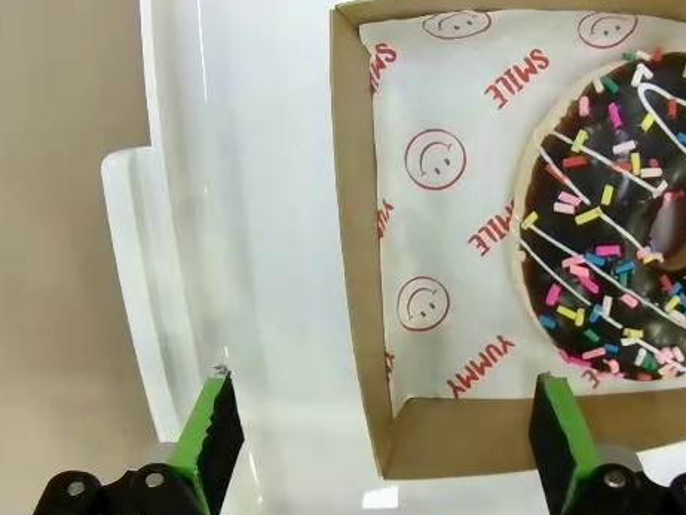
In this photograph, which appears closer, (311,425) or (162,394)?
(162,394)

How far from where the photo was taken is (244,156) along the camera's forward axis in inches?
6.20

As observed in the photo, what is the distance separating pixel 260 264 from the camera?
0.548 ft

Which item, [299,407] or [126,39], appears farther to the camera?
[299,407]

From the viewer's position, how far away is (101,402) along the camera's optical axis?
0.201 metres

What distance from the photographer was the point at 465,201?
15.7 cm

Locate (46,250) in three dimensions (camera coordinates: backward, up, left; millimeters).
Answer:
(-183, 2, 112)

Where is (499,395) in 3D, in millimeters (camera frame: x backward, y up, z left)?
(-173, -47, -53)

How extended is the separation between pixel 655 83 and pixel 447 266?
8.1 centimetres

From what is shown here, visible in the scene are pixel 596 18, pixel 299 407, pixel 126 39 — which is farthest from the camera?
pixel 299 407

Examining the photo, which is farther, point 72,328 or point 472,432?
point 72,328

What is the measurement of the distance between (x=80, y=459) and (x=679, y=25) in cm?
28.7

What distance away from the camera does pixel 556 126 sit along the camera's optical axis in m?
0.126

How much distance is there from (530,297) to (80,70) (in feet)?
0.527

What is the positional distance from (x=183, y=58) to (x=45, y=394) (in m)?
0.155

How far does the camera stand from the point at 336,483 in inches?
7.48

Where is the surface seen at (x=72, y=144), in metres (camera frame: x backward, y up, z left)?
(-0.170, 0.039, 0.096)

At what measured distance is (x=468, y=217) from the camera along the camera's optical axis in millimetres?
158

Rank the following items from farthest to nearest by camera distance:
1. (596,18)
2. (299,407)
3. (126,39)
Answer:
(299,407) → (126,39) → (596,18)

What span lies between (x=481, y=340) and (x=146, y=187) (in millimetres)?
114

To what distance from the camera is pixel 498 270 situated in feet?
0.532

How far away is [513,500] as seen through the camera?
18.7 cm

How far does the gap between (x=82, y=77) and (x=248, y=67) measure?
6.3 cm
